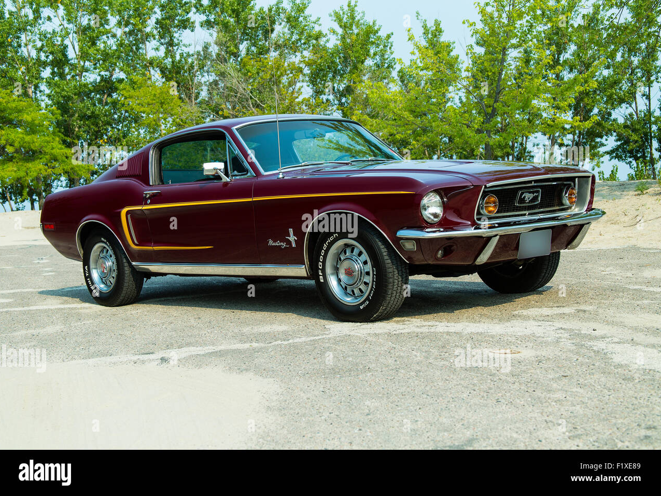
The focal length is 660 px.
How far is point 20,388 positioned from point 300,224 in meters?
2.38

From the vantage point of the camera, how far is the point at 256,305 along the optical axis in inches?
261

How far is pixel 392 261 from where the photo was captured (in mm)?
4911

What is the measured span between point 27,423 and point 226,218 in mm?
2904

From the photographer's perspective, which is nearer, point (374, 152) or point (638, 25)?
point (374, 152)

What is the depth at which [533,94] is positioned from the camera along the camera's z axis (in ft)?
59.2

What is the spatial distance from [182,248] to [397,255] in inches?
94.2

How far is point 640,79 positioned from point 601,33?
86.1 feet

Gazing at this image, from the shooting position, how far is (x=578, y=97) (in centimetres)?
4017

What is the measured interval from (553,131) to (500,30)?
3.20 meters

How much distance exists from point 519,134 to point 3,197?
46.0 m

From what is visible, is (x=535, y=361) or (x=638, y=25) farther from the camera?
(x=638, y=25)

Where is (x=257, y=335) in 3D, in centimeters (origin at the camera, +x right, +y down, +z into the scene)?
(-56, 68, 511)

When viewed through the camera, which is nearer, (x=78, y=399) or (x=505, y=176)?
(x=78, y=399)

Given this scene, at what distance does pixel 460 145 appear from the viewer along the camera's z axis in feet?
66.3

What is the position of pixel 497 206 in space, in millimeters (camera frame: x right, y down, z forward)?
(1261, -311, 5021)

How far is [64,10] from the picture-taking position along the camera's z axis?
50289mm

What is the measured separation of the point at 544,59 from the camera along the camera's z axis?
1791cm

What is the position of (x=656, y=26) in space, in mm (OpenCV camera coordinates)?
(7682, -5221, 15665)

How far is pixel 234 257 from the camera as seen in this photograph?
5.96m

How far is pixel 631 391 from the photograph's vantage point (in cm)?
333
